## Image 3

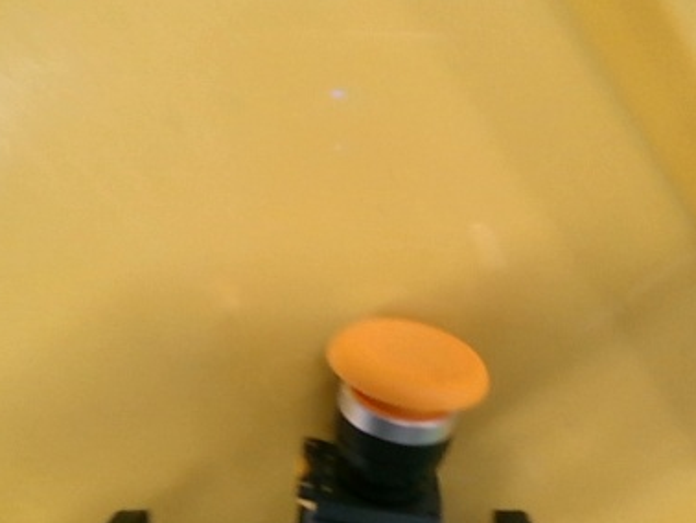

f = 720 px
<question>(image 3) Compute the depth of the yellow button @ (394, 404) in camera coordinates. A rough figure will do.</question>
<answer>16 cm.</answer>
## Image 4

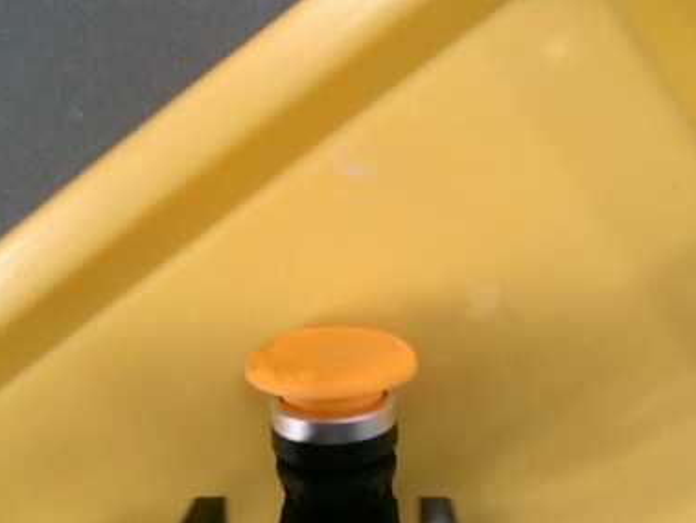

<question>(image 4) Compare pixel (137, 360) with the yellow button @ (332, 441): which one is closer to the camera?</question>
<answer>The yellow button @ (332, 441).</answer>
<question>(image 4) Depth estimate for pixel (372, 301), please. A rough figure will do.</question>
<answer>18 cm.</answer>
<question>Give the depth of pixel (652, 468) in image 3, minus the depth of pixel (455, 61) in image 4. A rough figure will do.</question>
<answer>3 cm.</answer>
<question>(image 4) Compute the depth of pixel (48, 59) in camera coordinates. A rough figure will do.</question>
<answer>17 cm.</answer>
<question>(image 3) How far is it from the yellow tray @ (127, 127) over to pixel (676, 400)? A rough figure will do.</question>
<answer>16 cm.</answer>
